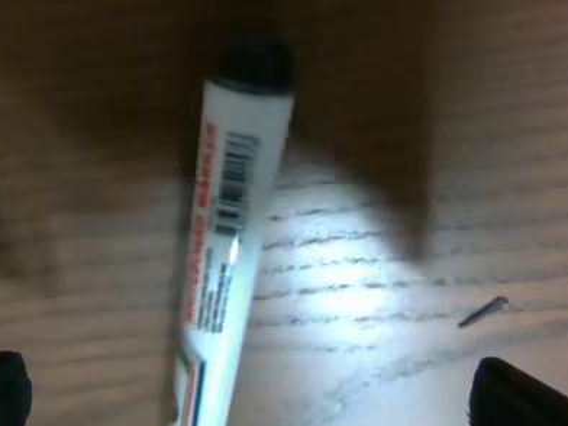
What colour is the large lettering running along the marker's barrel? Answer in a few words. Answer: Red lettering
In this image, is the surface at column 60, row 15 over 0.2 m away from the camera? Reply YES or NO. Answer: NO
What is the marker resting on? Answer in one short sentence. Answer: The marker is lying on a wood-grain surface.
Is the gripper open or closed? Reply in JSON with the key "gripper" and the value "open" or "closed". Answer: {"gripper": "open"}
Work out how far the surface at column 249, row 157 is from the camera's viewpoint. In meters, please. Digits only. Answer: 0.080
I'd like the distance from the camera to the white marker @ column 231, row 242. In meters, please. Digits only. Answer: 0.088
